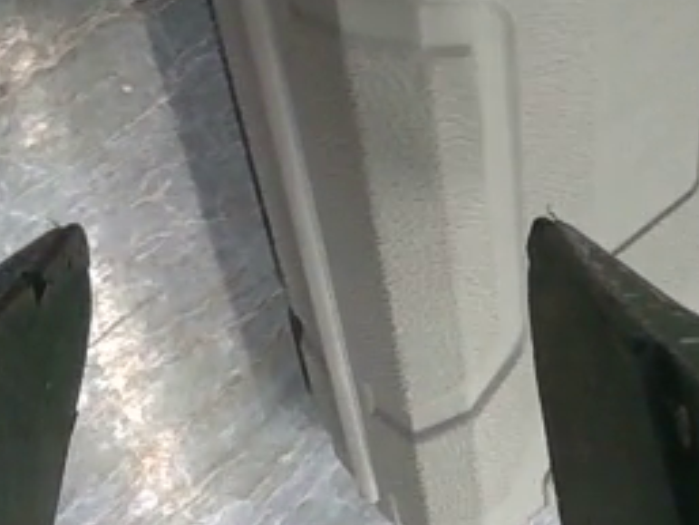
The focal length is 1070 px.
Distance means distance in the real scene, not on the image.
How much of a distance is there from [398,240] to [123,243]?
54 mm

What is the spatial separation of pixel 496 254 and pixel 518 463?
0.187ft

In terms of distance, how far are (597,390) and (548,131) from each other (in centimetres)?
6.6

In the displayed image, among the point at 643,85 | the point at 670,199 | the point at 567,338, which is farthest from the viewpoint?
the point at 670,199

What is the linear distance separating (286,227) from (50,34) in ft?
0.172

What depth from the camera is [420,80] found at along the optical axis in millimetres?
149

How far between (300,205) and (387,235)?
1.8 centimetres

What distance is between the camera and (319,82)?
0.154 m

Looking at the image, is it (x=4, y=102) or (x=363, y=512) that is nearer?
(x=4, y=102)

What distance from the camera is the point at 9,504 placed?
0.374 ft

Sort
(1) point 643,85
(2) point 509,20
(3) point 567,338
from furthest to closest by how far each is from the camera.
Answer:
(1) point 643,85, (2) point 509,20, (3) point 567,338

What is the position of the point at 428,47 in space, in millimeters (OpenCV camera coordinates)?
(11, -30, 146)

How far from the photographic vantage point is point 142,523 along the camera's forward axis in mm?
235

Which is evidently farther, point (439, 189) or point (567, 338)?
point (439, 189)

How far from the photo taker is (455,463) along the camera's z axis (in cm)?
20.7

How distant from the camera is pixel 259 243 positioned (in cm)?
21.4

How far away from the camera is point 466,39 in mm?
149

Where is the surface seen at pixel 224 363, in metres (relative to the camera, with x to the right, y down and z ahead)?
(-0.026, 0.020, 0.225)

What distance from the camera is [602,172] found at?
0.626 ft

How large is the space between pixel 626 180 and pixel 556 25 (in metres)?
0.047

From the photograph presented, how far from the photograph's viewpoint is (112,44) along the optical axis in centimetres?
17.0

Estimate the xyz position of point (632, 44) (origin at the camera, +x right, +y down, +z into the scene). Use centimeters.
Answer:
(4.7, -3.7, 17.7)

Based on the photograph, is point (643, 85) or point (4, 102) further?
point (643, 85)
